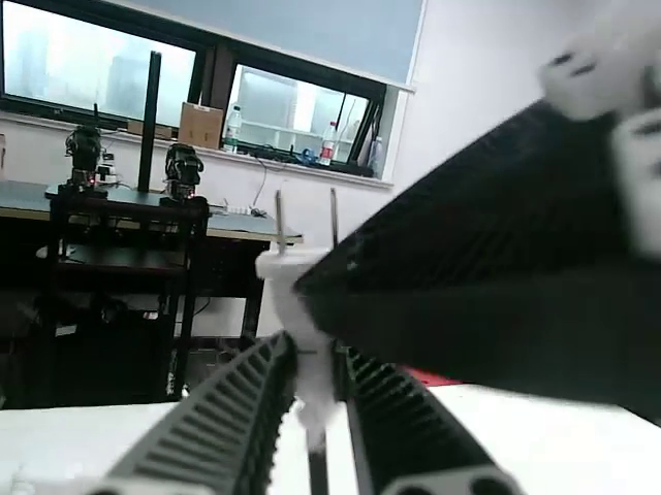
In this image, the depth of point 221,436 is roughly 3.5 in.
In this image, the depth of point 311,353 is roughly 4.6 in.
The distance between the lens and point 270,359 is 4.3 in.
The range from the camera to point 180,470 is 3.1 in.
